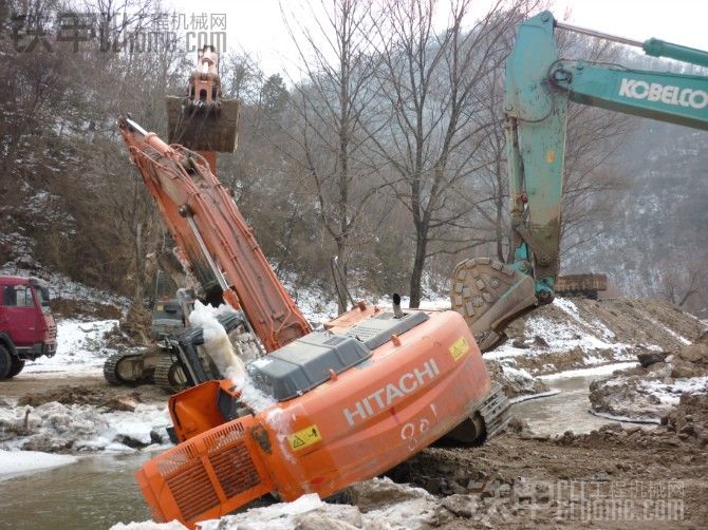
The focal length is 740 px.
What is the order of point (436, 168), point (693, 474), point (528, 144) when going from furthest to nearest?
point (436, 168)
point (528, 144)
point (693, 474)

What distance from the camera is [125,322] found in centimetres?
2225

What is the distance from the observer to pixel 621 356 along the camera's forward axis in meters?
23.3

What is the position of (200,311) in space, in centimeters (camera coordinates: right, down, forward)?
(-130, 40, 625)

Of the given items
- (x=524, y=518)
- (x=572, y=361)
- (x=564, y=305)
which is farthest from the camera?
(x=564, y=305)

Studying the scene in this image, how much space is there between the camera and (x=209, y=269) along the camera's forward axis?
7754mm

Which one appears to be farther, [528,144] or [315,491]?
[528,144]

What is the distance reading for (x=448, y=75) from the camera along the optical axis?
54.9 ft

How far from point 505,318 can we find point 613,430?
7.75 ft

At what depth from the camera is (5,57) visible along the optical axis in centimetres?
2642

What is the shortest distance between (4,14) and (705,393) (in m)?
26.7

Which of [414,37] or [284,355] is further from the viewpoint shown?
[414,37]

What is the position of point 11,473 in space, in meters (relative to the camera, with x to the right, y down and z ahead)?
(-3.84, 2.34, 8.30)

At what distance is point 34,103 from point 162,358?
16.4m

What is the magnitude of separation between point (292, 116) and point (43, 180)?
586 inches

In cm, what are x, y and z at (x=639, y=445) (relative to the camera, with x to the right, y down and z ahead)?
(293, 185, 759)

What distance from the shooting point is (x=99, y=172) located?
78.2 feet

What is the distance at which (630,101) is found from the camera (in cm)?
727

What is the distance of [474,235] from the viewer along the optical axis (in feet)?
101

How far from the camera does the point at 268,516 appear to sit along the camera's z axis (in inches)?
174

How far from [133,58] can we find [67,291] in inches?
348

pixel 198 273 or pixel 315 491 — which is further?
pixel 198 273

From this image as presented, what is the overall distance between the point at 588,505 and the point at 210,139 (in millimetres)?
6434
